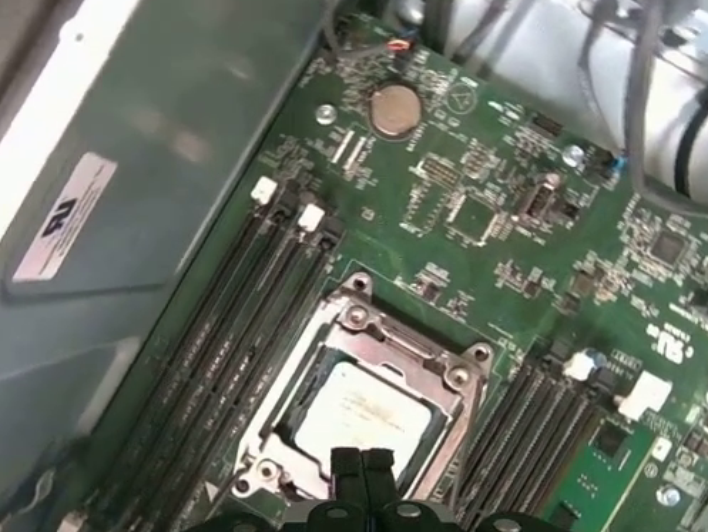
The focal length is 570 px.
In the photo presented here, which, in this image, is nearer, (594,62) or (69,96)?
(69,96)

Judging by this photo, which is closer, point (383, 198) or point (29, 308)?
point (29, 308)

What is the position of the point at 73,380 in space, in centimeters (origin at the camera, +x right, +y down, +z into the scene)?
(-9.4, 3.8, 18.4)

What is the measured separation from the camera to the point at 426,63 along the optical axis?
230 millimetres

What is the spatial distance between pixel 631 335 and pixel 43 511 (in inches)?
9.64

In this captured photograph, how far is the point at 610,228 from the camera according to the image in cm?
23.1

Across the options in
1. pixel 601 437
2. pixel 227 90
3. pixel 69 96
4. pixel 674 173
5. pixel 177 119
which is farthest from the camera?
pixel 674 173

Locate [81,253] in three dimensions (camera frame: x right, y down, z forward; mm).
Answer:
(-66, -3, 133)

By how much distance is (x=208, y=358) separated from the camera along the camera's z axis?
22.4 cm

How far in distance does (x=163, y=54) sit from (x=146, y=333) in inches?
5.28

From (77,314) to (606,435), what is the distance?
187 millimetres

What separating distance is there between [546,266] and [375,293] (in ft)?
0.23

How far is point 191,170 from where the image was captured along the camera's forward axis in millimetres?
175

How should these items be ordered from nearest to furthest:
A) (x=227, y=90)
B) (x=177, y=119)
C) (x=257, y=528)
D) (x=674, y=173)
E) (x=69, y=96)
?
(x=69, y=96), (x=257, y=528), (x=177, y=119), (x=227, y=90), (x=674, y=173)

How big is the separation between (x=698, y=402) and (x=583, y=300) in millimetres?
62

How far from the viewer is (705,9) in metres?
0.15

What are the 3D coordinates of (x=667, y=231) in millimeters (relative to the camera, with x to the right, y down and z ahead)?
(126, -14, 232)

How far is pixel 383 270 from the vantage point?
0.23 m

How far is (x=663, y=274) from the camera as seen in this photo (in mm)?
232

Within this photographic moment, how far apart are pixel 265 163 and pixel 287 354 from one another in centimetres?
7.7

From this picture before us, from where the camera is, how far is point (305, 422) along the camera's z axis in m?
0.22

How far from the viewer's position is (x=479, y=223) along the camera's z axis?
0.23 meters

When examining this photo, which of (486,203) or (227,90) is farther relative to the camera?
(486,203)
